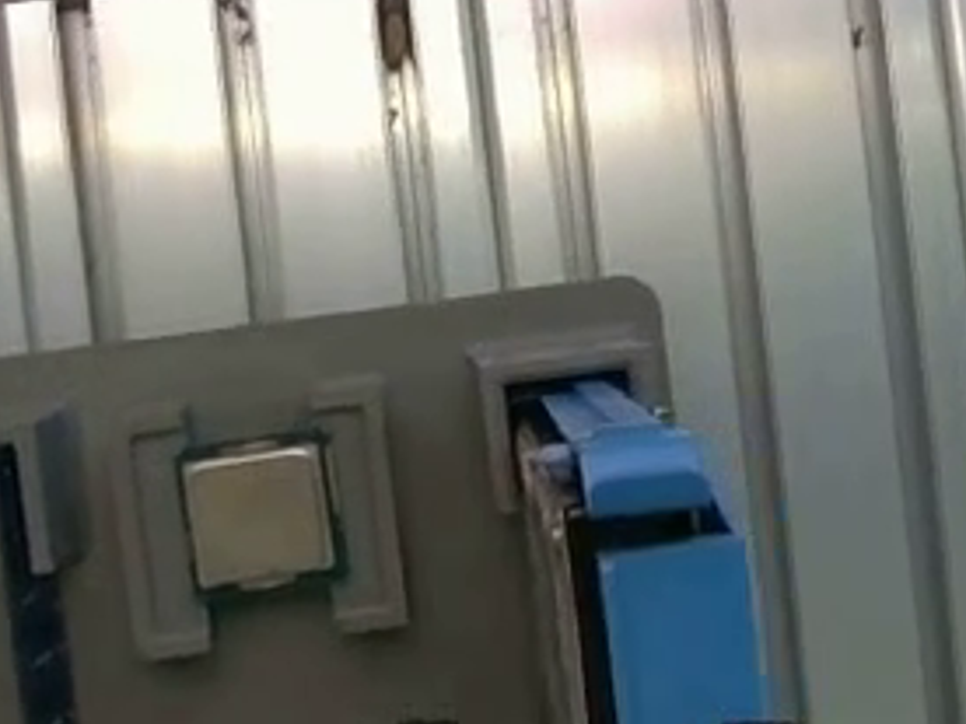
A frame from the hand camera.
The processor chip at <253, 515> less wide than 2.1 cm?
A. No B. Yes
A.
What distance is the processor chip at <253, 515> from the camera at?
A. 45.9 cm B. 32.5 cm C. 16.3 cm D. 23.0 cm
B.
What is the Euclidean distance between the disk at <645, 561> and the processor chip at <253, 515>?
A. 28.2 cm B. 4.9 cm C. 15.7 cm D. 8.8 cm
C.
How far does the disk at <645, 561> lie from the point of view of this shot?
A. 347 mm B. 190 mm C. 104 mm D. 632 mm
B.
